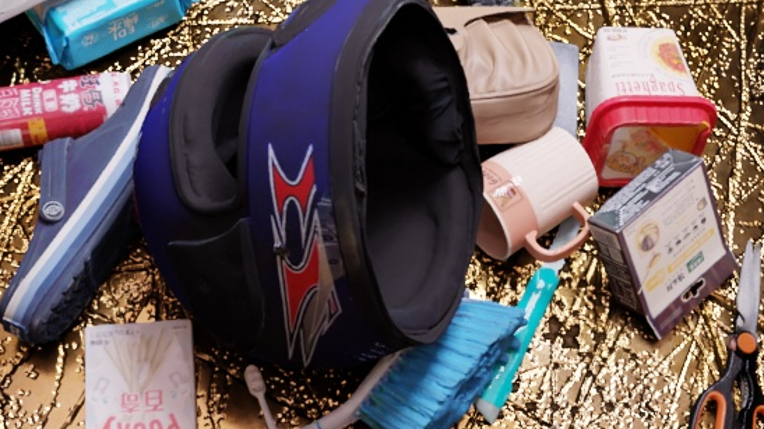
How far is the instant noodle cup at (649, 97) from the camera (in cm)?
119.0
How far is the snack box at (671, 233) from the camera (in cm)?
114.2
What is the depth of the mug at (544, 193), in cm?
113.5
